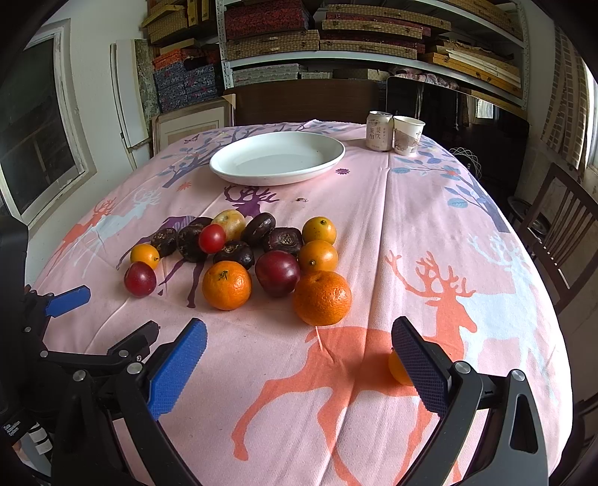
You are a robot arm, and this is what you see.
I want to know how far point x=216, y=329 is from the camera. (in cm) Depth: 18.5 cm.
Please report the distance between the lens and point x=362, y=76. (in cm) That's 97.1 cm.
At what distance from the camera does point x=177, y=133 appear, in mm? Somewhere near 1209 mm.
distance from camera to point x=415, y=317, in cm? Looks like 18.4 cm.
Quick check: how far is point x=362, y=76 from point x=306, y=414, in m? I get 1.432 m.
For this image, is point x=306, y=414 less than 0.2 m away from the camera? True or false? True
